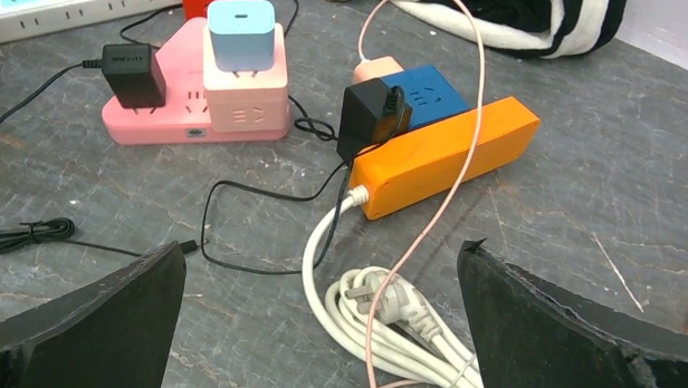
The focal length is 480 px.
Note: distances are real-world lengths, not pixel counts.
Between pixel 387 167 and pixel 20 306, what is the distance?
262 mm

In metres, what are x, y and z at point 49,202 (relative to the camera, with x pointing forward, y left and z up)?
(0.359, 0.226, -0.006)

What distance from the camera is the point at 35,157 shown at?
38.3 cm

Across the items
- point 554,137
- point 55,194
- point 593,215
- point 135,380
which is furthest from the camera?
point 554,137

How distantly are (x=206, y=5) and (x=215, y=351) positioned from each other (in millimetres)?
329

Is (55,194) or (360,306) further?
(55,194)

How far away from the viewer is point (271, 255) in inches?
13.85

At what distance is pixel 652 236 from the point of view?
1.311ft

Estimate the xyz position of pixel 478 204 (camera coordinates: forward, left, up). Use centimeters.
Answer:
(40.0, -11.0, -0.9)

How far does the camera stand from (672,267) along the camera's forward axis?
0.38 meters

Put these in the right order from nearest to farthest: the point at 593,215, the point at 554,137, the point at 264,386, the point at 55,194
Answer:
the point at 264,386
the point at 55,194
the point at 593,215
the point at 554,137

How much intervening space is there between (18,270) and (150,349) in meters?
0.27

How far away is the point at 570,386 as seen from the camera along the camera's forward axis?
0.08m

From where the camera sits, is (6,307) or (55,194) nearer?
(6,307)

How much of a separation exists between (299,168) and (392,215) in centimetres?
8.6

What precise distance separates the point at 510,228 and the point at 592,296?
7.5 centimetres

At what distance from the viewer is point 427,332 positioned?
0.30 meters

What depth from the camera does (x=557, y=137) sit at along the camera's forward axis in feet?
1.51

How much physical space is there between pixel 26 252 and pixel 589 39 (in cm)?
53.8

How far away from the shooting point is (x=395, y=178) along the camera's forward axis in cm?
33.4

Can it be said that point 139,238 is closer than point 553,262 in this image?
Yes

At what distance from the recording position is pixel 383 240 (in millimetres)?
370

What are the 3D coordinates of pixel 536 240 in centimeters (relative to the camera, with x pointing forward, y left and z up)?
(38.5, -15.1, -3.7)
